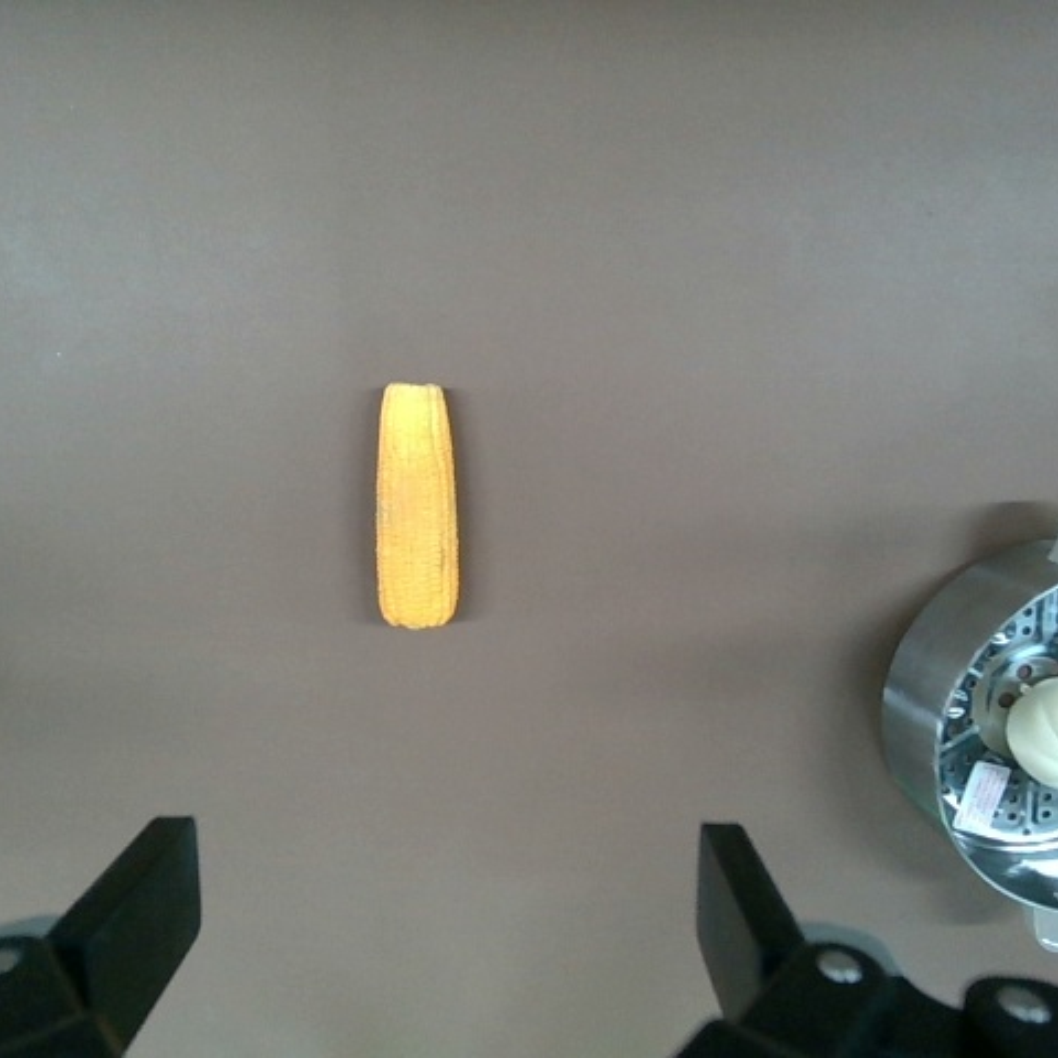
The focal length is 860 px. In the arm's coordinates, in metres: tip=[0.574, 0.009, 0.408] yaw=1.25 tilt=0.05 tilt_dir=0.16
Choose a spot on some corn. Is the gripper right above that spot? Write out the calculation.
Corn: pixel (415, 501)
Where the gripper would land: (475, 524)
Offset right in the picture: about -0.036 m
Offset up in the picture: about 0.022 m
Picture right, in the arm's axes = (cos(yaw), sin(yaw)) = (cos(1.25), sin(1.25)) = (0.315, 0.949)
Picture up, in the arm's axes = (-sin(yaw), cos(yaw)) = (-0.949, 0.315)
Move = offset right * picture right + offset up * picture up = -0.036 * (0.315, 0.949) + 0.022 * (-0.949, 0.315) = (-0.032, -0.027) m
Goal = tip + move = (0.574, 0.009) + (-0.032, -0.027) = (0.542, -0.018) m
Length of the move = sqrt((-0.032)^2 + (-0.027)^2) = 0.042 m
Lined up (within 0.02 m)? 0.042 >= 0.02, so no
